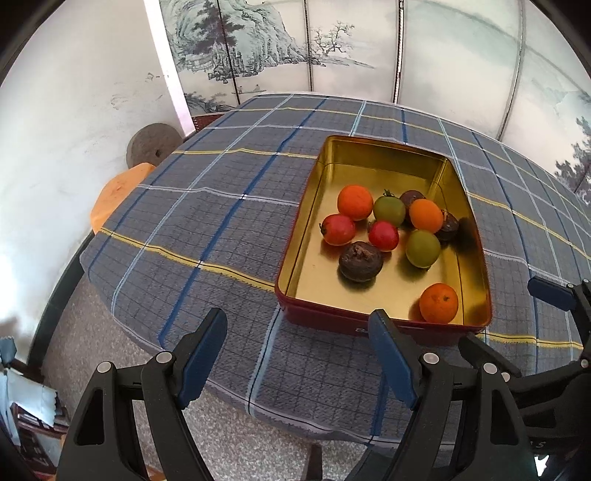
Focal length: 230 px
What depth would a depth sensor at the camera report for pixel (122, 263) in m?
0.241 m.

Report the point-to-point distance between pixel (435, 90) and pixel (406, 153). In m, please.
0.719 m.

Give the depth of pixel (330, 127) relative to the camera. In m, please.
0.398 m.

